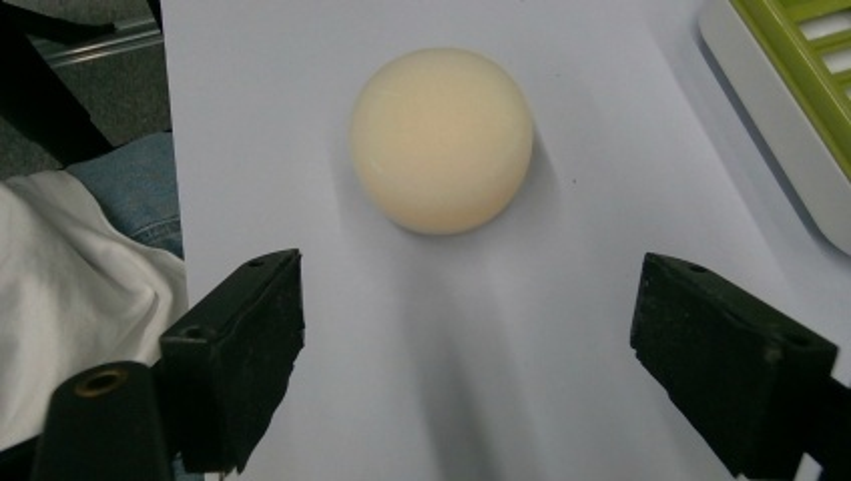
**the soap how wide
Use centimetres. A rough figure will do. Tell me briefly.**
Somewhere near 6 cm.

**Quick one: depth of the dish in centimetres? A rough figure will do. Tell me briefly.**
Approximately 15 cm.

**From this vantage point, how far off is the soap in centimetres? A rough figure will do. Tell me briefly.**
Close to 14 cm.

